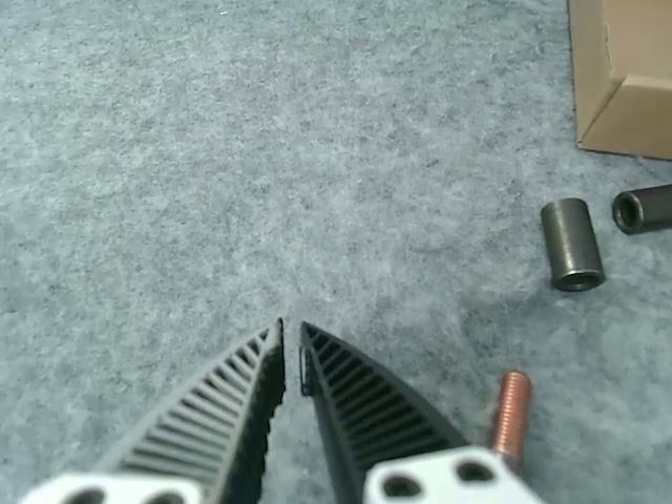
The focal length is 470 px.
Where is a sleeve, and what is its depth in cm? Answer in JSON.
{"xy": [572, 245], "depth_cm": 18.3}
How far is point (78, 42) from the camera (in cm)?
28.6
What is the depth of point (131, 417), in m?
0.177
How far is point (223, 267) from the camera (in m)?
0.203
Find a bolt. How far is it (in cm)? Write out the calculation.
Location: (510, 413)
Edges: (495, 416), (527, 421)
Apparent span = √((527 − 495)² + (421 − 416)²) = 32 px
Actual span ≈ 1.0 cm
Depth = focal length × actual span ÷ apparent span = 470 × 1.0 ÷ 32 = 14.7 cm
